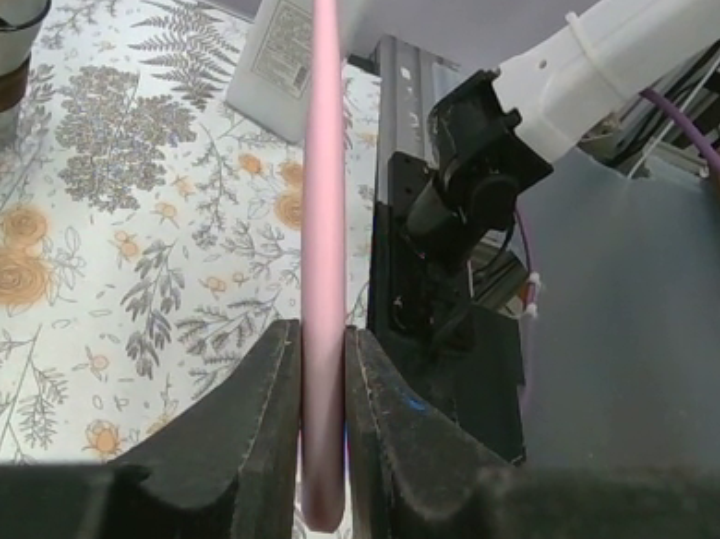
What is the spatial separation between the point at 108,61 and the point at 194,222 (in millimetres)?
174

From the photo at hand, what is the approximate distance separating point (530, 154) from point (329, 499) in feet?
1.334

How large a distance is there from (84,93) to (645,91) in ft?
1.336

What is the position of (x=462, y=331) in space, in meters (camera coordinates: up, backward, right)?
(-0.047, -0.553, 0.077)

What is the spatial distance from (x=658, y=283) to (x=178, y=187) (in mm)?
481

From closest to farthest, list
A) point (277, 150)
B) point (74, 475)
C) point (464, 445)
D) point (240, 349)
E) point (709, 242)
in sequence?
1. point (74, 475)
2. point (464, 445)
3. point (240, 349)
4. point (277, 150)
5. point (709, 242)

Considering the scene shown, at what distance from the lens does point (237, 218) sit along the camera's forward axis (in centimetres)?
53.6

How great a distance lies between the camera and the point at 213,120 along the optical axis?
0.590 m

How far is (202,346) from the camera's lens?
45.7cm

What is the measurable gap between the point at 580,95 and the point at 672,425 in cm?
30.3

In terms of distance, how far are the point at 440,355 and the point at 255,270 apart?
149mm

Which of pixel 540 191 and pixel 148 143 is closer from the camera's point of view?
pixel 148 143

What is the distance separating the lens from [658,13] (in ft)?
1.405

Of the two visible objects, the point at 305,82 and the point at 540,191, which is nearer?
the point at 305,82

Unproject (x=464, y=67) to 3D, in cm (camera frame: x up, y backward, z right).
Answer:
(22.9, -82.0, 11.8)

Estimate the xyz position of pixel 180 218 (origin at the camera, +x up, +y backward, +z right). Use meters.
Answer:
(0.036, -0.512, -0.129)

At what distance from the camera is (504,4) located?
0.760m

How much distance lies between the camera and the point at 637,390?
617 millimetres

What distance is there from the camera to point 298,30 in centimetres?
54.2

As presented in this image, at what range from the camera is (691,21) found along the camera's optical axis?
425 millimetres

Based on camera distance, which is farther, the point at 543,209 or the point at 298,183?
the point at 543,209

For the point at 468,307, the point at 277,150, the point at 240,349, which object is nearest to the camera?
the point at 240,349

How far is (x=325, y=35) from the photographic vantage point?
16.5cm
